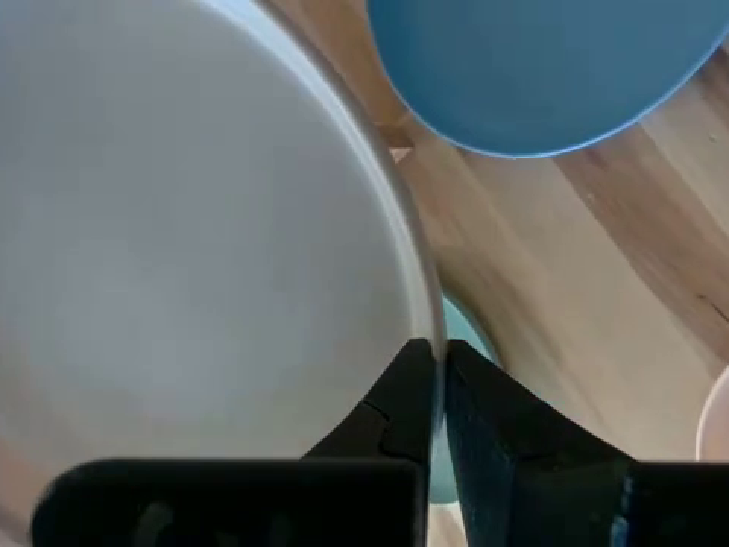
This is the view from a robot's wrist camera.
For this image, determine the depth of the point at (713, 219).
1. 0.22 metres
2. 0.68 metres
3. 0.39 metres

1

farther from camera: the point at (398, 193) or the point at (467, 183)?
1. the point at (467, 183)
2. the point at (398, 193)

1

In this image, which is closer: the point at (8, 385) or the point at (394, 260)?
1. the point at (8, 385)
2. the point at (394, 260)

2

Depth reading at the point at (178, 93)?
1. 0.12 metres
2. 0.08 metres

1

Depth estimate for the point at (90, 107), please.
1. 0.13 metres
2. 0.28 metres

1

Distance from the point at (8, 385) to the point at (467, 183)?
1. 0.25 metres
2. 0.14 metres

1

